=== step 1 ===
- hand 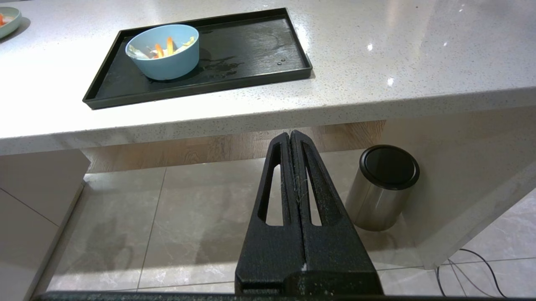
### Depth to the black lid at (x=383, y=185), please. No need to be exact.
Its depth is about 925 millimeters.

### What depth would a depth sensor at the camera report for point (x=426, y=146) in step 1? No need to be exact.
It's roughly 935 millimeters from the lens.

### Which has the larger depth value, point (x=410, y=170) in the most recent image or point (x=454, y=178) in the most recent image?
Point (x=410, y=170) in the most recent image.

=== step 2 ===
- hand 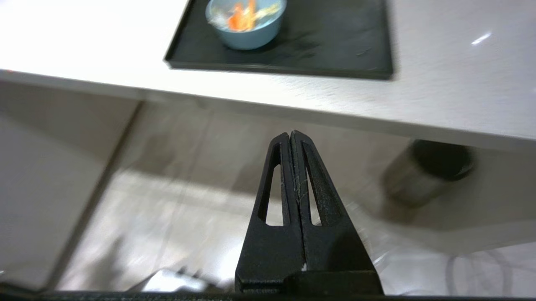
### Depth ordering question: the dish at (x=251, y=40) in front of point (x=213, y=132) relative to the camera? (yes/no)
Yes.

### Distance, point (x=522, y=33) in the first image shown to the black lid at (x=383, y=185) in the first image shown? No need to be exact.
roughly 550 millimeters

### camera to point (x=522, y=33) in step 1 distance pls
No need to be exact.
Roughly 496 millimeters.

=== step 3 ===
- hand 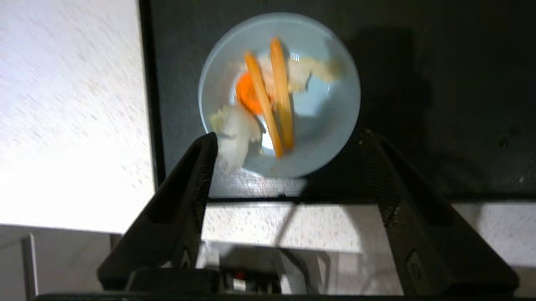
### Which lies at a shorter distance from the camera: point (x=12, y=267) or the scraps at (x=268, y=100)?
The scraps at (x=268, y=100), I think.

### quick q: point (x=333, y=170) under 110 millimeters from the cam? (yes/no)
No.

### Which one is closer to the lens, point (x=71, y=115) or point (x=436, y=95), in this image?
point (x=436, y=95)

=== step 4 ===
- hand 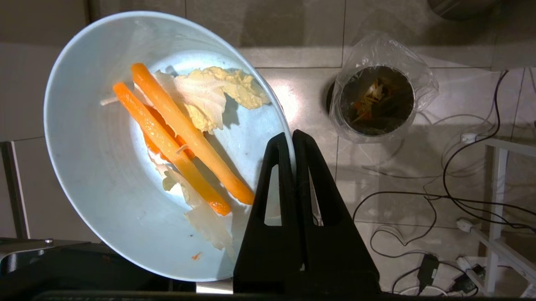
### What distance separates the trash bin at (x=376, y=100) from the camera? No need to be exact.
About 968 millimeters from the camera.

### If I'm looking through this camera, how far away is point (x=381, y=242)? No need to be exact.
Approximately 1109 millimeters.

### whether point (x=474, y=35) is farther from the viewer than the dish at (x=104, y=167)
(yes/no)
Yes.

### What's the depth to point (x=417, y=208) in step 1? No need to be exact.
Roughly 1030 millimeters.

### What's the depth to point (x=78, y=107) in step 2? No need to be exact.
About 1035 millimeters.

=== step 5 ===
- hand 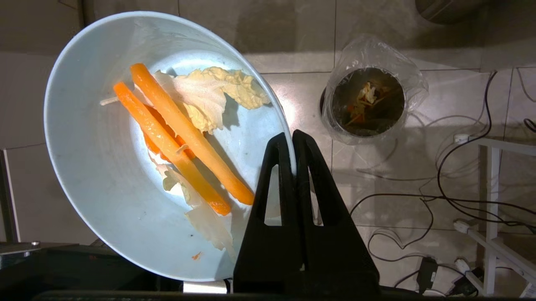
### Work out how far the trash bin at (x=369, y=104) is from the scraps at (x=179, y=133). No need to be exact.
Estimated: 942 millimeters.

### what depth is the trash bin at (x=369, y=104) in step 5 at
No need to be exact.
About 975 millimeters.

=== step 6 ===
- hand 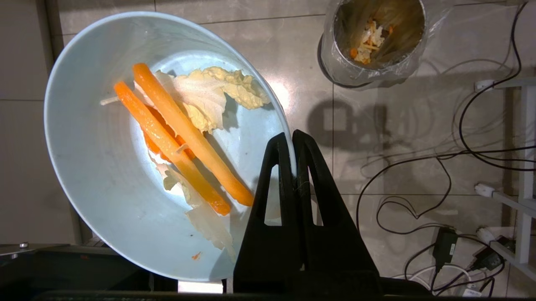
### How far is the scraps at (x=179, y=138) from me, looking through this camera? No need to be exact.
That's 140 millimeters.

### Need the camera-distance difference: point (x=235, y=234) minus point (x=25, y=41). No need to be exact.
-700 millimeters, approximately.

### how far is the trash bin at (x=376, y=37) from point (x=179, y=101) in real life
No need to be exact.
Straight line: 835 millimeters.

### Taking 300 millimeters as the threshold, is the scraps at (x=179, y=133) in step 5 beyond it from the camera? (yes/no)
No.

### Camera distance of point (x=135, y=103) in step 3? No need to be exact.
About 288 millimeters.

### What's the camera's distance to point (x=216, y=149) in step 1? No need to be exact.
1531 millimeters from the camera.

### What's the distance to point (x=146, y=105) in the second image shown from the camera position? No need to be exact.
Its depth is about 1500 millimeters.

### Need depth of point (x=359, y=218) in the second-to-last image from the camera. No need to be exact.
Around 1090 millimeters.

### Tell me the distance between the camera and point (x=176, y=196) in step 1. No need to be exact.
1332 millimeters from the camera.

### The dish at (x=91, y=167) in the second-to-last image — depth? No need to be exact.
Looks like 146 millimeters.

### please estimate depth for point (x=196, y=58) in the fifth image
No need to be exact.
Roughly 142 millimeters from the viewpoint.

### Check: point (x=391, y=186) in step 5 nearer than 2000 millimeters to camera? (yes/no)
Yes.

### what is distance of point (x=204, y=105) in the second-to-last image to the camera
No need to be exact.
Close to 139 millimeters.

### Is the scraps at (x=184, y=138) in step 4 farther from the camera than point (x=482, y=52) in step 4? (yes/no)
No.

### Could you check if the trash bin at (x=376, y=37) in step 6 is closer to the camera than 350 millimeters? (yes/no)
No.

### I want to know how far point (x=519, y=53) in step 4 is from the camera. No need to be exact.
Maybe 816 millimeters.

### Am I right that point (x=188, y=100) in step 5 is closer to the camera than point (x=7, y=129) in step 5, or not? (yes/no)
Yes.

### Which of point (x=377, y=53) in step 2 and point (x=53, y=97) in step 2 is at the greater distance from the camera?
Point (x=53, y=97) in step 2 is deeper.

